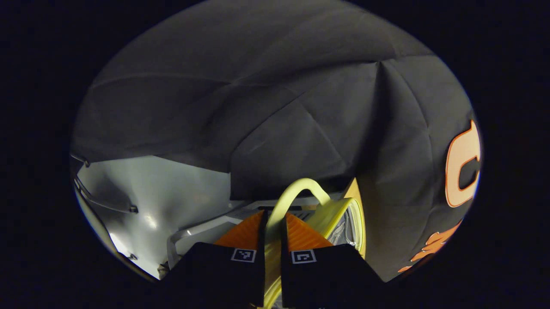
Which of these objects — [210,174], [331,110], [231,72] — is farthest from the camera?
[210,174]

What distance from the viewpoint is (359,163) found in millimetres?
483

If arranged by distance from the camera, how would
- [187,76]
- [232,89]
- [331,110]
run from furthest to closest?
1. [331,110]
2. [232,89]
3. [187,76]

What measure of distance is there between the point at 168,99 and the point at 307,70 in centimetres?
39.6

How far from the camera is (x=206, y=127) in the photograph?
1.526ft

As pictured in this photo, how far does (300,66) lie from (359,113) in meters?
0.273

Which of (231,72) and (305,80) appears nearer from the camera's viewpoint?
(231,72)

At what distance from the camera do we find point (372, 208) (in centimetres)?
46.5

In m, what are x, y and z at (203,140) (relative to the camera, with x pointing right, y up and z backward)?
(-0.319, 0.081, -0.547)

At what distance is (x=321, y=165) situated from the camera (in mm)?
568

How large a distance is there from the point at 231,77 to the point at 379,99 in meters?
0.475

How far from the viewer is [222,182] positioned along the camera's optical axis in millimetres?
783

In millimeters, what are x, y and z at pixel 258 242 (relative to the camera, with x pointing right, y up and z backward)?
(-12, -69, -80)

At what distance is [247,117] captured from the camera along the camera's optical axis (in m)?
0.483

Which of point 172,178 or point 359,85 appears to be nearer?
point 359,85

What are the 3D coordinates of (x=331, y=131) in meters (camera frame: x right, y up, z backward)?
(0.215, 0.111, -0.481)

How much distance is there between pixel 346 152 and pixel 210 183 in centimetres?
72.6

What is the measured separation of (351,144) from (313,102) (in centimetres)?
23.6

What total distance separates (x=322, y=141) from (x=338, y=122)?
0.108 metres

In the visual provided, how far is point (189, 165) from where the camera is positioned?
0.651 metres

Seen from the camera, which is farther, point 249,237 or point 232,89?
point 232,89

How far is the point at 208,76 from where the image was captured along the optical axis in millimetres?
240

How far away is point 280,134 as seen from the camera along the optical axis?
0.542 m
